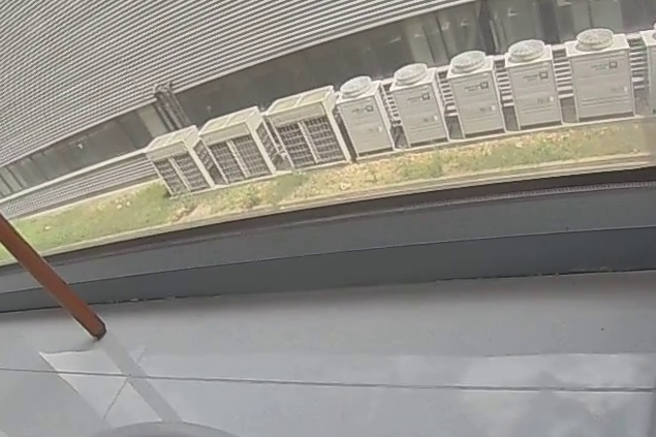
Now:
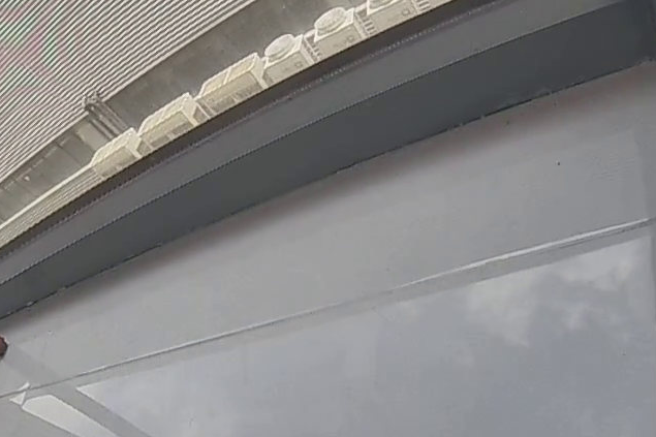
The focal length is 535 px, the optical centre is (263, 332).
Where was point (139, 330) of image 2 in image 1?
[248, 356]
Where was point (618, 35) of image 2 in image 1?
out of view
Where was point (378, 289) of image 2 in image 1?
[455, 383]
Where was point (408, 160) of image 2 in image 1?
[493, 290]
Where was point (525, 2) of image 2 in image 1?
[610, 199]
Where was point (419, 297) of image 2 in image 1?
[484, 397]
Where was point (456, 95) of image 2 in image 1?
[541, 254]
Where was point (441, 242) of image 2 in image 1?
[506, 361]
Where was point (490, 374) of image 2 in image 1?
out of view
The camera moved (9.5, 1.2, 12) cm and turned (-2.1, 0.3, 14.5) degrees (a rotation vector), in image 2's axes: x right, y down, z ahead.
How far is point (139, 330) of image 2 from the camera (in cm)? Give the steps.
Same point in image 1: (248, 356)
Lens distortion: small
Without the rotation = (248, 356) rotated by (2.1, -0.3, -14.5) degrees = (249, 340)
Parallax in x = 249 - 139 = 110 px
Pixels from centre = 249 - 263 = -14 px
Depth = (focal length × move right - pixels from centre × move ahead) / parallax = (535 × 9.5 - (-14) × 12) / 110 = (5082.5 - (-168)) / 110 = 5250.5 / 110 = 47.7 cm
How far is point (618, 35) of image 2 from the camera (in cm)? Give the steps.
Same point in image 1: out of view, so can't triangulate
Estimated depth ≈ 27.5 cm
